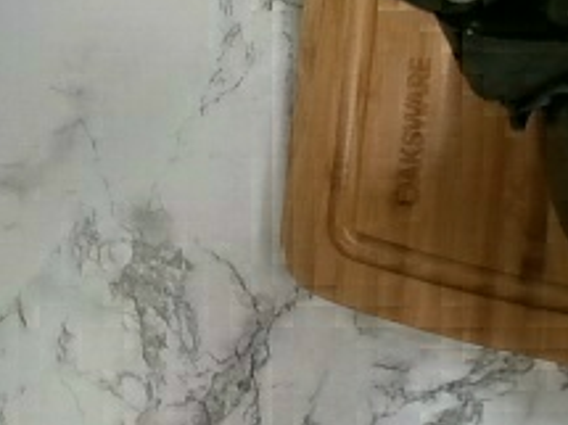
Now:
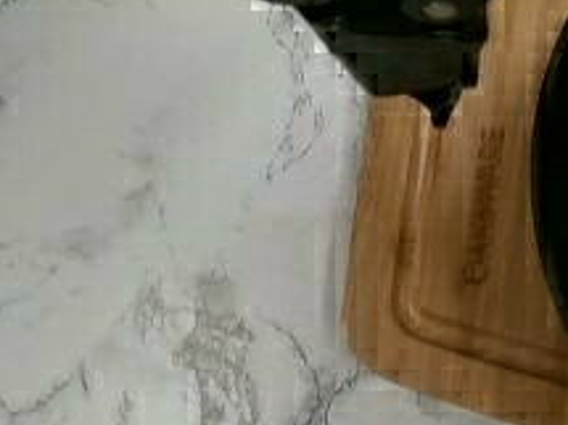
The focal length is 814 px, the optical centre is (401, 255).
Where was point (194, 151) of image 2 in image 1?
[125, 85]
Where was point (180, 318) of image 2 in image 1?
[117, 249]
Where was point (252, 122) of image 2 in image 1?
[184, 55]
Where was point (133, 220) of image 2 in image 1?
[65, 154]
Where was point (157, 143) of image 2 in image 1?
[87, 77]
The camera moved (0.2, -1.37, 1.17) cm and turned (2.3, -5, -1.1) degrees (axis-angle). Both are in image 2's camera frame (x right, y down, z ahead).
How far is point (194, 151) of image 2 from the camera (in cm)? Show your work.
In image 1: (125, 85)
Lens distortion: small
Without the rotation = (125, 85) rotated by (-2.3, 5, 1.1) degrees = (207, 118)
Parallax in y = 118 − 151 = -33 px
Pixels from centre = 118 − 255 = -137 px
Depth = (focal length × move down − pixels from centre × move ahead) / parallax = (814 × (-1.37) − (-137) × 1.17) / (-33) = (-1115.18 − (-160.29)) / (-33) = -954.89 / (-33) = 28.9 cm
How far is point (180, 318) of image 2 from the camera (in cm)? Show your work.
In image 1: (117, 249)
Lens distortion: small
Without the rotation = (117, 249) rotated by (-2.3, 5, 1.1) degrees = (194, 277)
Parallax in y = 277 − 318 = -41 px
Pixels from centre = 277 − 255 = 22 px
Depth = (focal length × move down − pixels from centre × move ahead) / parallax = (814 × (-1.37) − 22 × 1.17) / (-41) = (-1115.18 − 25.74) / (-41) = -1140.92 / (-41) = 27.8 cm
